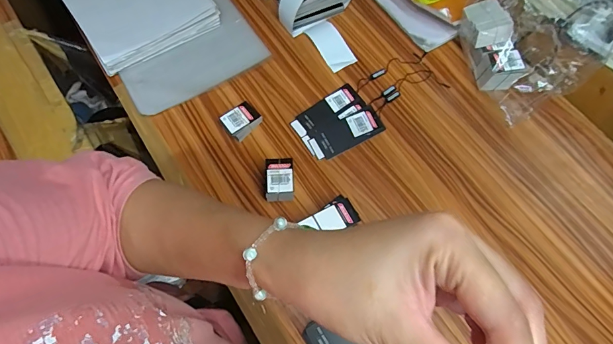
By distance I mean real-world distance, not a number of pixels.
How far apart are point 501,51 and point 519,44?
1.20 inches

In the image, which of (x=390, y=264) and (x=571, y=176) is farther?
(x=571, y=176)

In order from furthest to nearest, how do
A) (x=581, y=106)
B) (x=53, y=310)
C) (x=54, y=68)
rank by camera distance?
1. (x=54, y=68)
2. (x=581, y=106)
3. (x=53, y=310)

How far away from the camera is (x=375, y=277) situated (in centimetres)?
15.9

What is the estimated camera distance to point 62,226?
0.250 m

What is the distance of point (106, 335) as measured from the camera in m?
0.214

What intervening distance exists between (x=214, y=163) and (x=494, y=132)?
1.435 ft

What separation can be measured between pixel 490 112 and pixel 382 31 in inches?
9.12

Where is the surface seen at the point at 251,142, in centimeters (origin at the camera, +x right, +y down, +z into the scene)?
(-8.5, -4.6, 59.7)

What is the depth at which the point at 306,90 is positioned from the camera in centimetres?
63.1

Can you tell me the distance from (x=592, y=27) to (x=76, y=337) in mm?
707

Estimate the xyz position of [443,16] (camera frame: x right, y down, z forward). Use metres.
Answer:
(0.222, -0.251, 0.620)

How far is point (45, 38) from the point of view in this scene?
67.5 cm

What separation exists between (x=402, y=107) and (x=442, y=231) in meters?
0.497

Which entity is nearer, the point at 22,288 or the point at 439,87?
the point at 22,288

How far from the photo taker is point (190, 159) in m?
0.582

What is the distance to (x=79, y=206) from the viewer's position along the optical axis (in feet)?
0.878

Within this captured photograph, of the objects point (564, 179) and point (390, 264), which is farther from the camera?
point (564, 179)

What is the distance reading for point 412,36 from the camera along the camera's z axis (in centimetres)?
67.2

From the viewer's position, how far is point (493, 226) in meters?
0.547

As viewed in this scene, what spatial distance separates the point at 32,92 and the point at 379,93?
56.5cm

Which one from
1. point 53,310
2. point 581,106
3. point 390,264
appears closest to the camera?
point 390,264

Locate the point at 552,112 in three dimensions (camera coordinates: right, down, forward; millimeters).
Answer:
(400, -98, 623)
